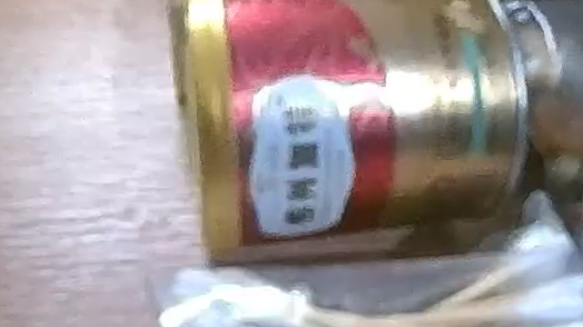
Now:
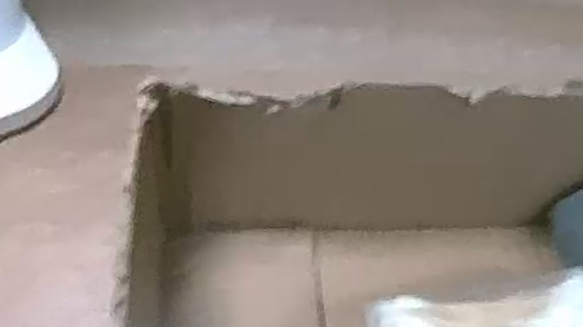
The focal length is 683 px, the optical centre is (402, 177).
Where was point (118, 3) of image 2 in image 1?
out of view
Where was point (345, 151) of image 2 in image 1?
out of view
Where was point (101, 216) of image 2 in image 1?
out of view
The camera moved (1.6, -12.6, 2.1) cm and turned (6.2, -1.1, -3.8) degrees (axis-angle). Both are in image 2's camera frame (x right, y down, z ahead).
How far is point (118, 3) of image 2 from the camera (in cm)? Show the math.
Match in image 1: out of view, so can't triangulate
Depth by eye ≈ 35.7 cm
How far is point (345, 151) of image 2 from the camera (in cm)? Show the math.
Match in image 1: out of view, so can't triangulate
Depth by eye ≈ 23.7 cm
